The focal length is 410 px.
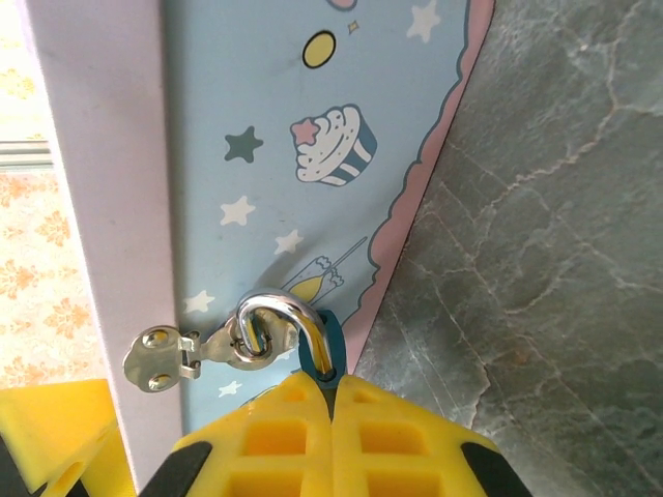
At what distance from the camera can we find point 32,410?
0.129 meters

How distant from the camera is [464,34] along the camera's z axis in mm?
76

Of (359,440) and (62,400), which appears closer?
(359,440)

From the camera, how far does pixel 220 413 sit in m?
0.117

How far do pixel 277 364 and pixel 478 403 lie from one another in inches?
2.09

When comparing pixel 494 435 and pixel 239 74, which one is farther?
pixel 494 435

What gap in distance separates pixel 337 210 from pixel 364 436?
4.6 cm

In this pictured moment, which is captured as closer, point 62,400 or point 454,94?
point 454,94

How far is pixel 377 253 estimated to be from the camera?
107mm

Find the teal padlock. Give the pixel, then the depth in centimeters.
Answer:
(336, 355), 9.9 centimeters

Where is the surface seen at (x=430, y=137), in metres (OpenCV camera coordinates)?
(0.021, -0.024, 0.089)

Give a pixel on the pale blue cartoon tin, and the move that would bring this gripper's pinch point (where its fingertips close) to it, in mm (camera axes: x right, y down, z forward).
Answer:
(269, 136), offset (-12, -55, -21)

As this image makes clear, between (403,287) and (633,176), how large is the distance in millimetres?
63

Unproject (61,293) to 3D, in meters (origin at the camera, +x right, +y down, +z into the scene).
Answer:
(-0.406, 0.072, 0.594)

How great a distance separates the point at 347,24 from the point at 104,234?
0.177ft

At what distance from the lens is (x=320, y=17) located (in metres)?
0.064

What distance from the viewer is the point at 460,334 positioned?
3.76 inches

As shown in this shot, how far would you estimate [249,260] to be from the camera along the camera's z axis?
88 mm

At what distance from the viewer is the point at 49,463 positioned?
0.122 metres
